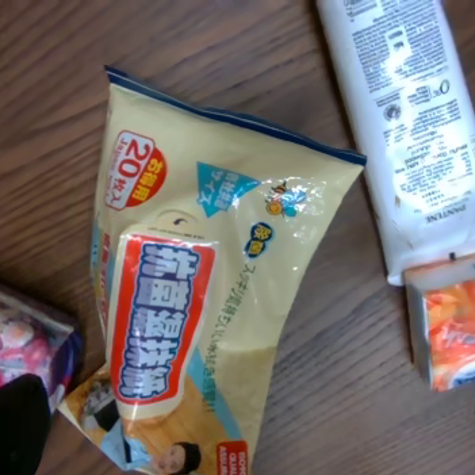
I want to know the distance between the gripper fingertips and the orange packet. Answer in cm.
17.2

